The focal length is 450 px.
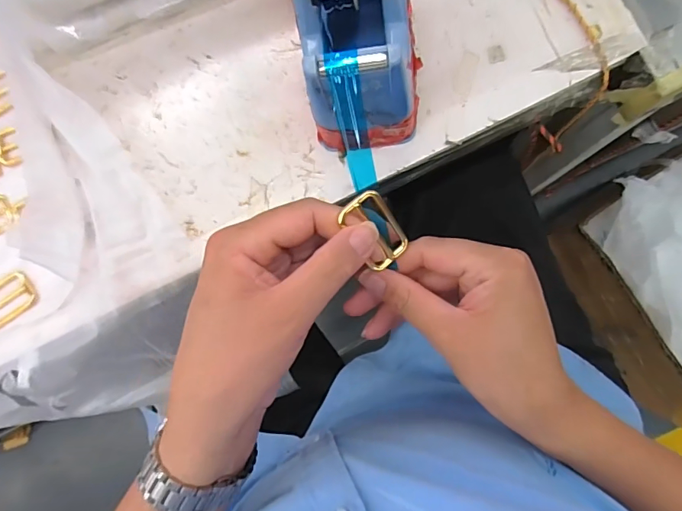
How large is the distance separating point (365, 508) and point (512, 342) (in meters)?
0.120

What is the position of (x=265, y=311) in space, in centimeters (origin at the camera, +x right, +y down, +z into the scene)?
(-3.7, 2.8, 22.7)

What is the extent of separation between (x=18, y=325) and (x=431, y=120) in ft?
1.157

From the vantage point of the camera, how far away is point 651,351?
0.695 meters

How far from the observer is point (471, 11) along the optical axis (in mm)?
333

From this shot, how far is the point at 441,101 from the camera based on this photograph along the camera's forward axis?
332mm

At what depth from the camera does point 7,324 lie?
359 millimetres

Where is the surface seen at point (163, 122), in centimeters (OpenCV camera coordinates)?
(-13.8, -10.5, 36.1)

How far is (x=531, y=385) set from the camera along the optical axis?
0.241 metres

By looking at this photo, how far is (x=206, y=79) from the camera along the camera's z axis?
1.172ft

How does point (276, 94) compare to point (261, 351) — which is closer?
point (261, 351)

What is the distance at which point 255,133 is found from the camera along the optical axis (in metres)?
0.352

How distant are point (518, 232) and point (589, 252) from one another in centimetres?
32.2

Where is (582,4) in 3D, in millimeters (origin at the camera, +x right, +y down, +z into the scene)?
(178, -185, 320)

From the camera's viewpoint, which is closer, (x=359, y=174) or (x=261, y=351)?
(x=261, y=351)

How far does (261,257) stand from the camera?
0.244 m

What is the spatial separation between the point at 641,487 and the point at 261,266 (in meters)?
0.259

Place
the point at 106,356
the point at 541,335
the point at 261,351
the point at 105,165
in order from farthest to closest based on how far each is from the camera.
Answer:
the point at 106,356
the point at 105,165
the point at 541,335
the point at 261,351

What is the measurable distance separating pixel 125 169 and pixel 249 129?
0.306 ft

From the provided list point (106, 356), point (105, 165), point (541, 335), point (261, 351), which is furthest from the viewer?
point (106, 356)

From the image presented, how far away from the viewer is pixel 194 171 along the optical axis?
353mm

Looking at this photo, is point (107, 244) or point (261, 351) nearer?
point (261, 351)

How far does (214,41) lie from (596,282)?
689 mm
